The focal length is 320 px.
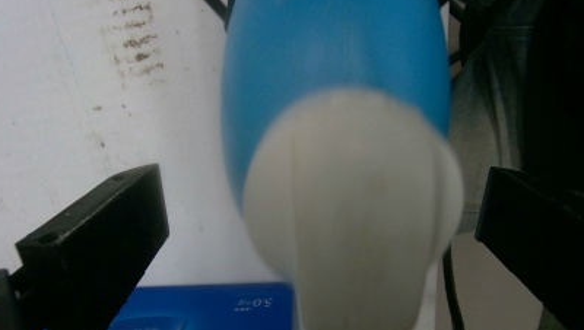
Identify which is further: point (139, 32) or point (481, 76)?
point (481, 76)

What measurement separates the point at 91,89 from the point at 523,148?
43.8 centimetres

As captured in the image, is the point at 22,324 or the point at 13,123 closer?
the point at 22,324

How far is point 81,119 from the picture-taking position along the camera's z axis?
0.27 meters

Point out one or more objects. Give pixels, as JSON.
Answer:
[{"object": "bottle", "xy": [329, 69]}]

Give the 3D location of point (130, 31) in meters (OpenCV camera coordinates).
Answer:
(-0.126, -0.105, 0.246)

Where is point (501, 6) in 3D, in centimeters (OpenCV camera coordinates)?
(23.9, -18.1, 36.1)

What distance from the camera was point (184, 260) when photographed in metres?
0.31

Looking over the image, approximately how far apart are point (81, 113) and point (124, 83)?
0.161ft

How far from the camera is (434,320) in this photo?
32.5 cm

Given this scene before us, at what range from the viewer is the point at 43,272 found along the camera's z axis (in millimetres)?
58

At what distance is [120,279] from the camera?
7.4 cm

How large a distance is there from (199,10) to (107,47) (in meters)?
0.08

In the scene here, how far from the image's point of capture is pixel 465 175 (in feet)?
1.23

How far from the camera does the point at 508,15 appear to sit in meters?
0.35

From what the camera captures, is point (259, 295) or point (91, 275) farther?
point (259, 295)

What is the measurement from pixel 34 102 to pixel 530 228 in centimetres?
34.3

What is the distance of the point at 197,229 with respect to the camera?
0.30 meters
